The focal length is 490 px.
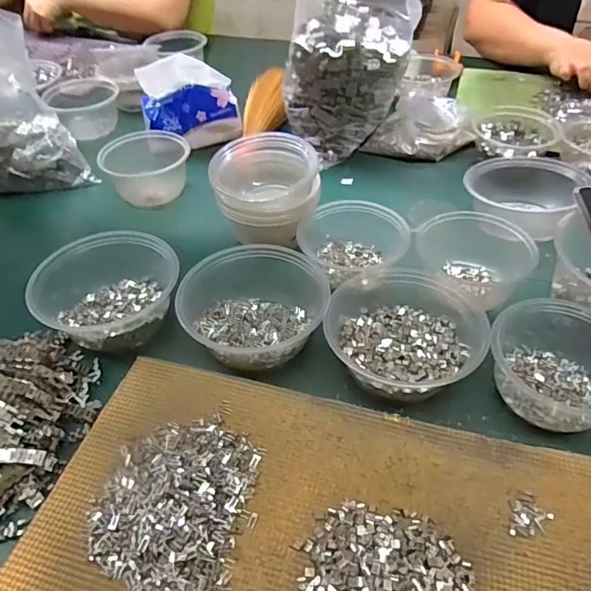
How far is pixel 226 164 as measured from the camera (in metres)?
0.53

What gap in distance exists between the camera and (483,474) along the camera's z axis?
37.1 centimetres

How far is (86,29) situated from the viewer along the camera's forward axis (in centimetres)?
107.6

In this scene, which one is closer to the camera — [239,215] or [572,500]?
[572,500]

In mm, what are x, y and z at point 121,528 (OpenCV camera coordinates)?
(-120, 161, 337)

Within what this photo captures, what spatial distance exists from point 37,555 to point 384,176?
581 mm

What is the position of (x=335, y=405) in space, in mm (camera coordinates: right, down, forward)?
(34, 93, 415)

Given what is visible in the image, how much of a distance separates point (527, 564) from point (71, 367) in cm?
39.6

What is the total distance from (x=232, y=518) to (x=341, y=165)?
1.669 feet

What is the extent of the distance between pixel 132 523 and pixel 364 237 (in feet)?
1.21

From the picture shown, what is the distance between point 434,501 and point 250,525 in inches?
5.32

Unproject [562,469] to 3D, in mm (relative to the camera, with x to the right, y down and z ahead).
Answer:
(203, 132, 372)

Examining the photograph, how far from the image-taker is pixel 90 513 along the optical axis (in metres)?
0.35

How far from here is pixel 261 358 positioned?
427mm

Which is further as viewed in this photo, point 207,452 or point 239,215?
point 239,215

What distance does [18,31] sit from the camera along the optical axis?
67.5 centimetres

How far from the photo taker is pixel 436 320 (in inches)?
18.04

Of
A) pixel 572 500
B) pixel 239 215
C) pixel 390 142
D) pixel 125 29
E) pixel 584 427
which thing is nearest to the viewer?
pixel 572 500

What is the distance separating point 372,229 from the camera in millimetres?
558

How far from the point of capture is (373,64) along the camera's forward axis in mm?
625

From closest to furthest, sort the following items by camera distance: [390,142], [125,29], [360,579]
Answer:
1. [360,579]
2. [390,142]
3. [125,29]

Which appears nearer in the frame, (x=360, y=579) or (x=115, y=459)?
(x=360, y=579)

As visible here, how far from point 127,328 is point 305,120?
1.330 feet
